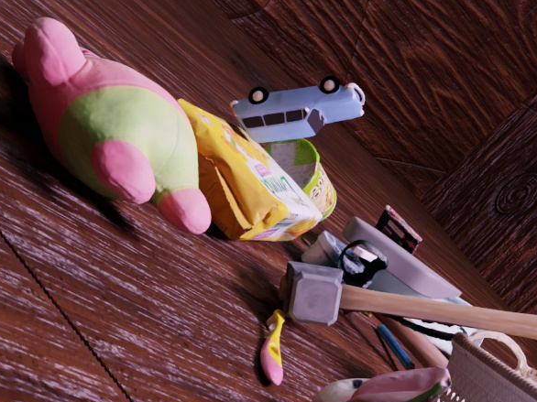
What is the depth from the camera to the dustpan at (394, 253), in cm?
114.1
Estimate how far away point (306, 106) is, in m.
0.941
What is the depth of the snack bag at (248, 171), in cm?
91.9
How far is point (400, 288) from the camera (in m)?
1.176
